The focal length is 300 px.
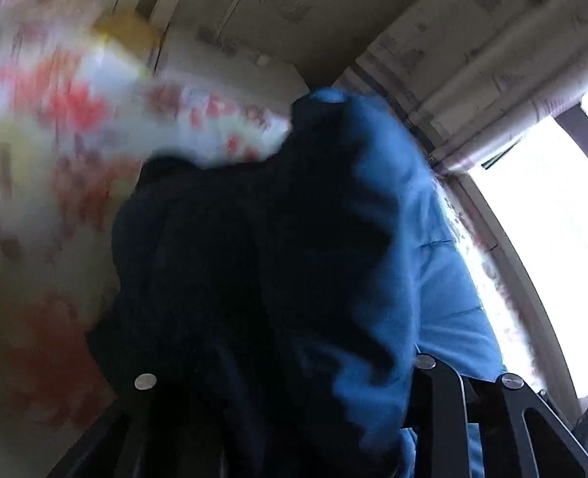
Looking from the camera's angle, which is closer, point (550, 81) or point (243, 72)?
point (550, 81)

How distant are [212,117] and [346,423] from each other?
333 millimetres

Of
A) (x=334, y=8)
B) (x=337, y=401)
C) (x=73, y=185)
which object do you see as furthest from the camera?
(x=334, y=8)

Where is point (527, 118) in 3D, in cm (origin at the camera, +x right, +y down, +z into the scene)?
(53.1, -28.1, 48.7)

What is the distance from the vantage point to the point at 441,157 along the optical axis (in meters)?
0.652

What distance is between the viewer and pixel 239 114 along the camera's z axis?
1.150ft

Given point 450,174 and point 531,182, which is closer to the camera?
point 450,174

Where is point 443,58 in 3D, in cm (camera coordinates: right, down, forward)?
(46.2, -57.6, 72.5)

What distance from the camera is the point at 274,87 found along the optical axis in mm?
806

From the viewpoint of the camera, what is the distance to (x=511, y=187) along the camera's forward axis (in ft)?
3.031

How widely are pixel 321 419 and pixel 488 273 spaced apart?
2.100 feet

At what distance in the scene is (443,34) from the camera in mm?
685

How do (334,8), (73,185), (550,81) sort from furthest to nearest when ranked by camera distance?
(334,8) → (550,81) → (73,185)

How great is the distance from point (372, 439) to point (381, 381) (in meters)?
0.017

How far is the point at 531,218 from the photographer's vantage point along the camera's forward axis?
841 millimetres

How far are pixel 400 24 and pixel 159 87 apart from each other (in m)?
0.842

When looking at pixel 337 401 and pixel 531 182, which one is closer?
pixel 337 401

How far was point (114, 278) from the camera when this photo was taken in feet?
0.549

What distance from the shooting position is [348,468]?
62 mm

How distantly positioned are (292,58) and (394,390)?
3.833 feet

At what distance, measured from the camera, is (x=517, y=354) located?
0.436 m

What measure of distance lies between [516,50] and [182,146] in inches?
33.38

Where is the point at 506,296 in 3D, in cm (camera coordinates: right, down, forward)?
(48.8, 13.9, 55.2)
